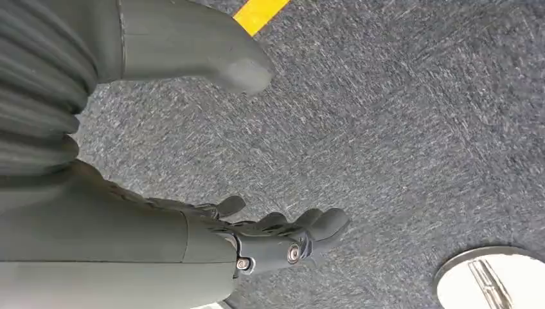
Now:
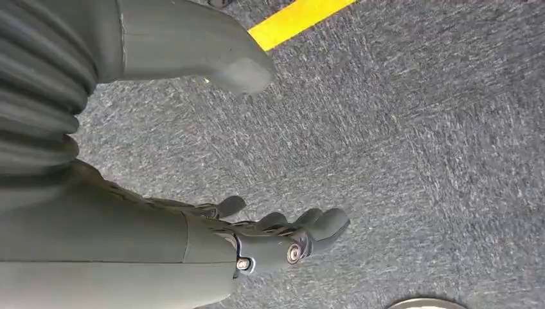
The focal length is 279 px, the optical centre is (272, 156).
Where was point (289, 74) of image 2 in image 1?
[288, 47]
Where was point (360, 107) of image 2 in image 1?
[367, 62]
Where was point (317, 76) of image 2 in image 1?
[317, 42]
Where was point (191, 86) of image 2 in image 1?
[192, 85]
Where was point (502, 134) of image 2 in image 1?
[524, 52]
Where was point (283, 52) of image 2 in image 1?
[277, 26]
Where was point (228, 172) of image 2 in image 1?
[247, 163]
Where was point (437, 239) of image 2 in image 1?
[477, 182]
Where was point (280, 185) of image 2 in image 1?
[302, 164]
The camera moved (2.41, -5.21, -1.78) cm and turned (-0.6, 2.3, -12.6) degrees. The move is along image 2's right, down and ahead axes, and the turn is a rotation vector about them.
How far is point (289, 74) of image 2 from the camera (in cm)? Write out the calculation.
Same point in image 1: (288, 47)
Lens distortion: small
Without the rotation = (288, 47) rotated by (0.6, -2.3, 12.6) degrees = (301, 49)
Disparity in y = 49 − 74 = -25 px
Pixels from centre = 49 − 156 = -107 px
Depth = (focal length × move down − pixels from centre × move ahead) / disparity = (279 × (-5.21) − (-107) × (-1.78)) / (-25) = (-1453.59 − 190.46) / (-25) = -1644.05 / (-25) = 65.8 cm
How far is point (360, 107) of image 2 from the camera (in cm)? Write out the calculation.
Same point in image 1: (367, 62)
Lens distortion: small
Without the rotation = (367, 62) rotated by (0.6, -2.3, 12.6) degrees = (373, 82)
Disparity in y = 82 − 107 = -25 px
Pixels from centre = 82 − 156 = -74 px
Depth = (focal length × move down − pixels from centre × move ahead) / disparity = (279 × (-5.21) − (-74) × (-1.78)) / (-25) = (-1453.59 − 131.72) / (-25) = -1585.31 / (-25) = 63.4 cm
